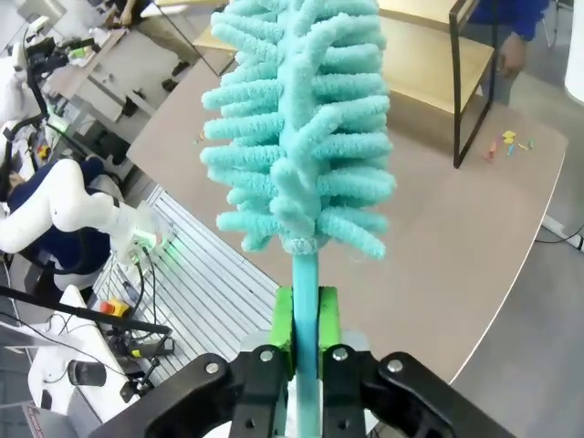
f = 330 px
- true distance the surface at (70, 133) to the teal duster at (297, 127): 242.3 cm
- camera depth of the teal duster at (297, 127): 9.9 cm
- closest between the surface at (459, 119) and the surface at (14, 232): the surface at (459, 119)
- extra depth of the surface at (70, 133) over the surface at (304, 325): 174.9 cm
- the surface at (175, 218) depth estimate: 105.1 cm
- line length the surface at (372, 157) to the surface at (459, 119): 45.2 cm
- distance from camera to the surface at (372, 157): 10.5 cm
- depth at the surface at (95, 329): 89.9 cm
